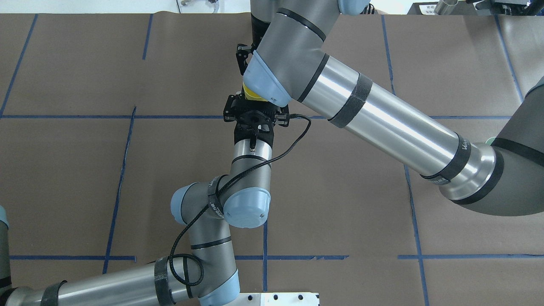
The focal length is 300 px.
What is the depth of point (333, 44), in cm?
99.4
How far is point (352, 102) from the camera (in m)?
0.389
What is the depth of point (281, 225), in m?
0.789
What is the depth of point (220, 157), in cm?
85.3
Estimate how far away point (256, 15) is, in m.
0.484
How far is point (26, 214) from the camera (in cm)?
78.9
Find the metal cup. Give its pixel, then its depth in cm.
(444, 7), 107.7 cm
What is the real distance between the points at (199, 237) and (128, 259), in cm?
35.0
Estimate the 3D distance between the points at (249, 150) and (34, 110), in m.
0.774
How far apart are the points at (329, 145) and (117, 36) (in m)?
0.793
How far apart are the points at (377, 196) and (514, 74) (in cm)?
63.7
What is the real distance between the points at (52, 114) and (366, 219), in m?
0.963
